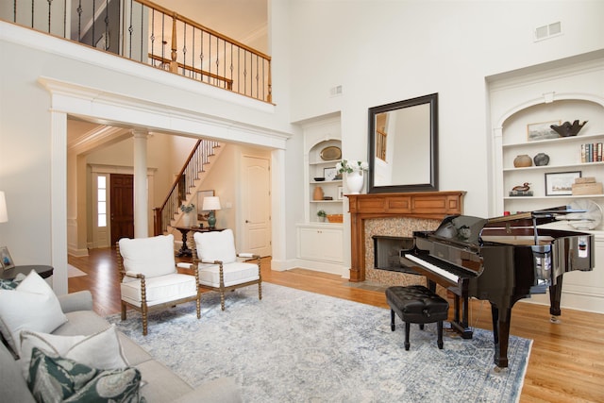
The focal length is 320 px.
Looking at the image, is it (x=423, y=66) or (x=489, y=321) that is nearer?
(x=489, y=321)

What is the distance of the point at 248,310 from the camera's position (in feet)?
13.1

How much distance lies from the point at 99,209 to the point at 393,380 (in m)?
10.1

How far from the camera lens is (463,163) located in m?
4.43

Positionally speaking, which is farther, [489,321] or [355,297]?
[355,297]

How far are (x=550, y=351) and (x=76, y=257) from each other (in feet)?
31.3

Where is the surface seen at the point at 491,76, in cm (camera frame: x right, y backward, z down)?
(251, -427, -165)

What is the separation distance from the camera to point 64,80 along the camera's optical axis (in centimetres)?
372

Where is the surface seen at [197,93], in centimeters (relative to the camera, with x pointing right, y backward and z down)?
(-162, -500, -167)

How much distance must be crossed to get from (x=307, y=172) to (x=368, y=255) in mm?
2208

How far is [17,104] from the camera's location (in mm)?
3480

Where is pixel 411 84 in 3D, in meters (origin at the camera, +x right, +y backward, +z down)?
(1.68, -4.96, -1.80)

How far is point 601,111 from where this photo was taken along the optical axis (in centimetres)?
389

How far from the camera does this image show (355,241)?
5410 mm

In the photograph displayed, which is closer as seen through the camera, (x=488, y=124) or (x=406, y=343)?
(x=406, y=343)

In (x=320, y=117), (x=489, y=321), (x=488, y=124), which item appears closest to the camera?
(x=489, y=321)

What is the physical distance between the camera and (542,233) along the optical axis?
3570mm

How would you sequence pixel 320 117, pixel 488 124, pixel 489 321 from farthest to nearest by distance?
1. pixel 320 117
2. pixel 488 124
3. pixel 489 321

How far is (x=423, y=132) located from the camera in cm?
481

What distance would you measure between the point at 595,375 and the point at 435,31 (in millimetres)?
4430

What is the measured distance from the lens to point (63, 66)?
3.76 meters

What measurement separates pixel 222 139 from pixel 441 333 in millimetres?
4252

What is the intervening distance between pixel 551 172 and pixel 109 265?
807 centimetres
